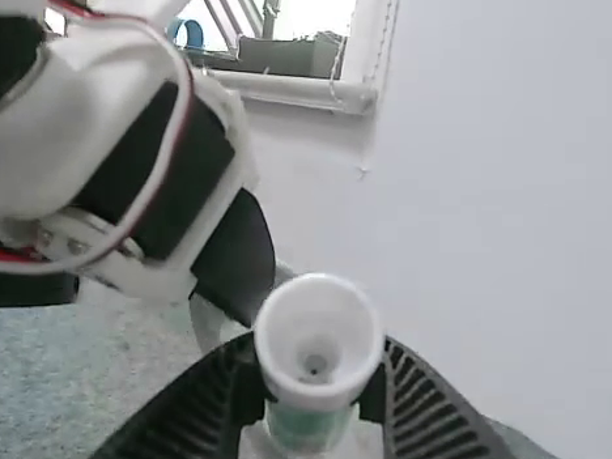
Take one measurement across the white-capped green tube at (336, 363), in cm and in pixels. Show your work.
Real size ≈ 2.3 cm
Edges: (262, 373), (382, 358)
Size in pixels = √((382 - 262)² + (373 - 358)²) = 121 px
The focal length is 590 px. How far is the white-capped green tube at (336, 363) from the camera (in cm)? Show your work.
Distance = focal length · real size / size in pixels = 590 · 2.3 / 121 = 11.2 cm
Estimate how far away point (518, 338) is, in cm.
51.1
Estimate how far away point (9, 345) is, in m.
0.444
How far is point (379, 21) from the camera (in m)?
0.644
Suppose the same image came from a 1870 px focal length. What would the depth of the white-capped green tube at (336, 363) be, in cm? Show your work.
Distance = focal length · real size / size in pixels = 1870 · 2.3 / 121 = 35.5 cm
